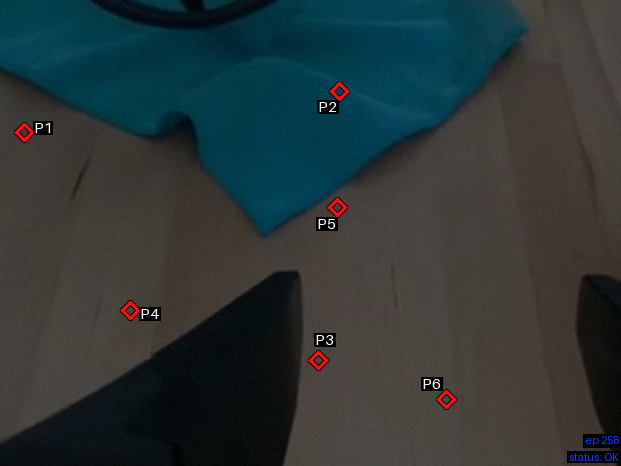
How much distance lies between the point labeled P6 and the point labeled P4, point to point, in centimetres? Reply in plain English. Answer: Taking depth into account, the point labeled P6 and the point labeled P4 are 15.4 centimeters apart.
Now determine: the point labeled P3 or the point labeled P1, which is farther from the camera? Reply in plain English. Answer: Between the point labeled P3 and the point labeled P1, the object deeper in the scene is the point labeled P1.
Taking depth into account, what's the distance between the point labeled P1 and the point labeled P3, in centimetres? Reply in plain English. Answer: Straight-line distance, the point labeled P1 to the point labeled P3: 20.5 centimeters.
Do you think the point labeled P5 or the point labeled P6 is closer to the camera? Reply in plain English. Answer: Of the point labeled P6 and the point labeled P5, the one nearer the lens is the point labeled P6.
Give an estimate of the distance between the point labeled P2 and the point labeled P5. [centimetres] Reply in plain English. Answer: Between the point labeled P2 and the point labeled P5, the distance is 7.3 centimeters.
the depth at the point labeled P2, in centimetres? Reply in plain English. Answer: The z-distance from the camera to the point labeled P2 is 39.0 centimeters.
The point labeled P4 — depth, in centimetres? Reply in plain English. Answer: The estimated depth of the point labeled P4 from the camera is 33.0 centimeters.
